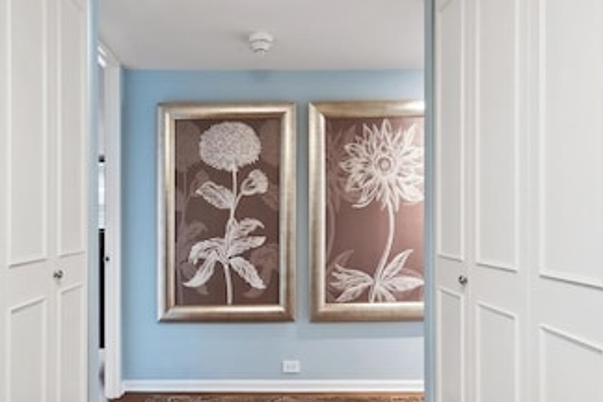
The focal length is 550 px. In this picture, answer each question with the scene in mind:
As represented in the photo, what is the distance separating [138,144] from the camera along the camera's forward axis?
410 centimetres

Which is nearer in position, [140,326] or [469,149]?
[469,149]

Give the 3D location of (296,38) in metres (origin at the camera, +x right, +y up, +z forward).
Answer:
(-0.02, 0.98, 3.44)

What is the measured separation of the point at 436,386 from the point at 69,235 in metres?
1.80

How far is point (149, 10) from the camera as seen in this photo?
3.00 metres

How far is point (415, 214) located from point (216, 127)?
159 centimetres

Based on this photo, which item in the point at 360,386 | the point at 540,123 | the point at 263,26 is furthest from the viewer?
the point at 360,386

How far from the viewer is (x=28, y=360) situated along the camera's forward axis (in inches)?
76.5

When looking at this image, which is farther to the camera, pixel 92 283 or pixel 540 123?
pixel 92 283

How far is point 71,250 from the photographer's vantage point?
2397mm

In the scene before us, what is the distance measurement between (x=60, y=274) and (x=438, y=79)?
1878mm

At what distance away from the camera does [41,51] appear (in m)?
2.11

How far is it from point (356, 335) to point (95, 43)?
259 cm

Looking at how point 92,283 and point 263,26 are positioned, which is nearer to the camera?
point 92,283

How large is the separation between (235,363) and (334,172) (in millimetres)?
1591

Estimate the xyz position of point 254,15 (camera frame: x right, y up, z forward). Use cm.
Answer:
(-25, 100, 309)

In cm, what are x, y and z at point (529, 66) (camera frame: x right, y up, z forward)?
(70, 41, 172)

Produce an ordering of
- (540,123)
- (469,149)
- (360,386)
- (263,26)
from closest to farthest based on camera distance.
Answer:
(540,123), (469,149), (263,26), (360,386)

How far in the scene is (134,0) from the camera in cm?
288

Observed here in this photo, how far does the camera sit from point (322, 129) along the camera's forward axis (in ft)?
13.3

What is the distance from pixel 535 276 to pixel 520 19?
815mm

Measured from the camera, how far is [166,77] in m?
4.14

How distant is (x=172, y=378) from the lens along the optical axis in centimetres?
398
